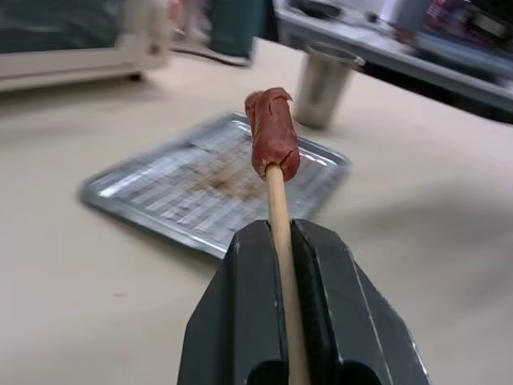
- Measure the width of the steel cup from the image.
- about 0.050 m
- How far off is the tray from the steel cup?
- about 0.290 m
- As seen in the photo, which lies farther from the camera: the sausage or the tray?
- the tray
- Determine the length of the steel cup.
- about 0.100 m
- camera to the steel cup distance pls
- about 0.478 m
